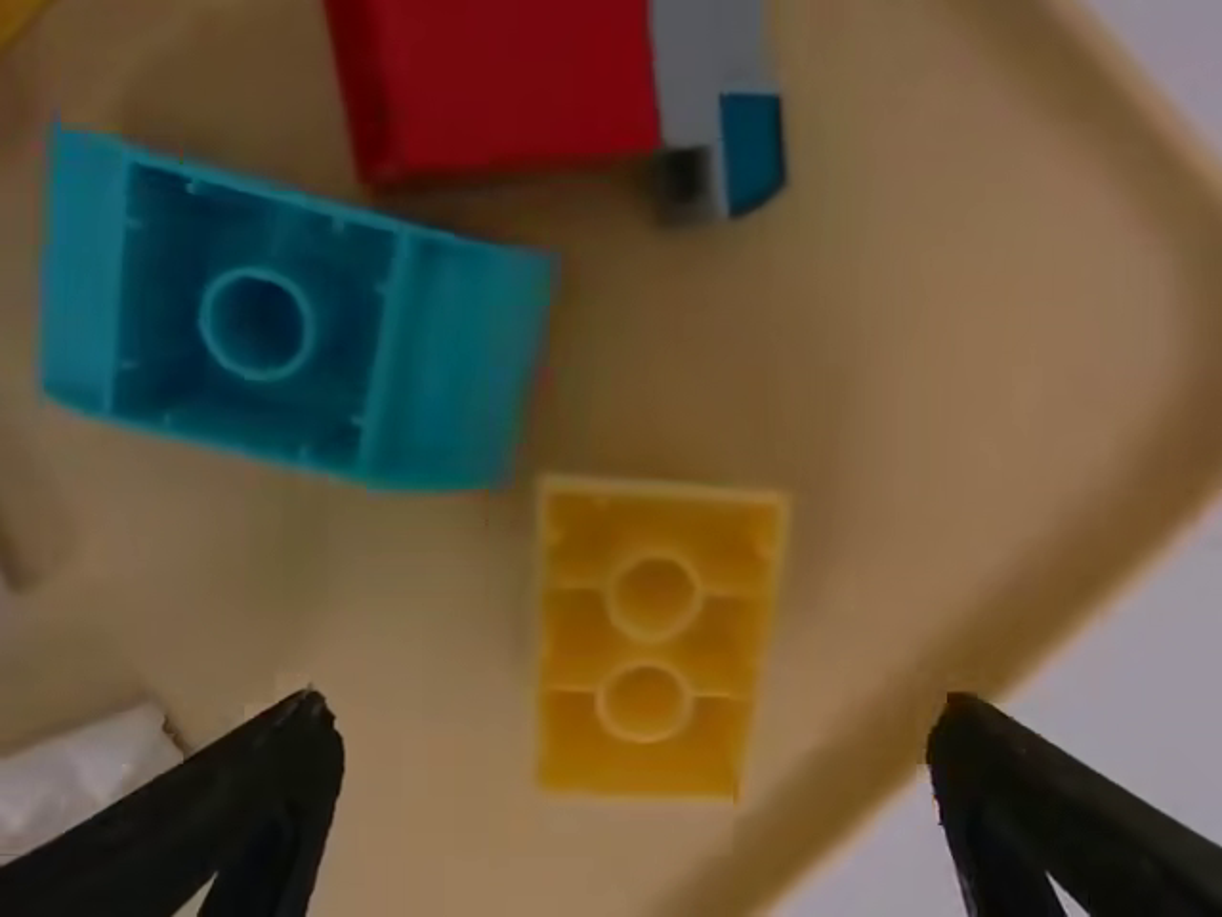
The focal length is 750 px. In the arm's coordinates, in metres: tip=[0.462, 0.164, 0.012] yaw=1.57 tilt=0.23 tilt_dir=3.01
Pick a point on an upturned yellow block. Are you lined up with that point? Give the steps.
Upturned yellow block: at (653, 640)
Going straight down, the gripper lands at: (629, 699)
Gap right in the image: about 0.003 m
Gap up in the image: about 0.009 m
Image right, in the arm's axes = (cos(yaw), sin(yaw)) = (cos(1.57), sin(1.57)) = (0.001, 1.000)
Image up, in the arm's axes = (-sin(yaw), cos(yaw)) = (-1.000, 0.001)
Move = gap right * image right + gap up * image up = 0.003 * (0.001, 1.000) + 0.009 * (-1.000, 0.001) = (-0.009, 0.003) m
New position = tip + move = (0.462, 0.164) + (-0.009, 0.003) = (0.453, 0.167) m
Length of the move = sqrt((-0.009)^2 + 0.003^2) = 0.009 m
Lined up (within 0.02 m)? 0.009 < 0.02, so yes
